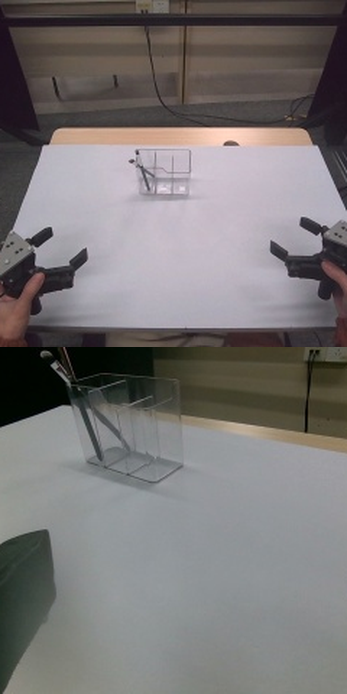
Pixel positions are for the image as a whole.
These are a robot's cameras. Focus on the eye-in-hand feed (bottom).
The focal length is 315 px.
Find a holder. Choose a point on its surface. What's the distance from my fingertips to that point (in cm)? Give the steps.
Where the fingertips would meet: pixel (199, 538), depth ≈ 11.2 cm
Holder: pixel (129, 427), depth ≈ 33.2 cm
Ahead = object depth - fingertip depth = 33.2 - 11.2 = 22.0 cm
Right of the fingertips ≈ -5.6 cm
Down from the fingertips ≈ -10.4 cm
Total distance = √(ahead² + right² + down²) = √(22.0² + (-5.6)² + (-10.4)²) = 25.0 cm
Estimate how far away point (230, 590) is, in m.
0.22
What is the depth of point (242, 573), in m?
0.23
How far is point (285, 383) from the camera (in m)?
1.39
